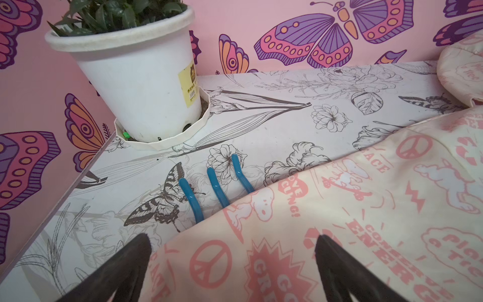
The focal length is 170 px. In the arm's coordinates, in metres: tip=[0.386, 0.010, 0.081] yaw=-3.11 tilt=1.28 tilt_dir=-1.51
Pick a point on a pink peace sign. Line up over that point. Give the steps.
Pink peace sign: pixel (208, 279)
Where the gripper would land: (240, 266)
Error right in the picture ≈ -0.022 m
Error up in the picture ≈ -0.007 m
Picture right, in the arm's axes = (cos(yaw), sin(yaw)) = (cos(-3.11), sin(-3.11)) = (-1.000, -0.032)
Picture up, in the arm's axes = (-sin(yaw), cos(yaw)) = (0.032, -1.000)
Move = error right × picture right + error up × picture up = -0.022 × (-1.000, -0.032) + (-0.007) × (0.032, -1.000) = (0.022, 0.008) m
New position = tip + move = (0.386, 0.010) + (0.022, 0.008) = (0.408, 0.018) m
Distance to move = √(0.022² + 0.008²) = 0.023 m
Already lined up (within 0.02 m)? 0.023 ≥ 0.02, so no
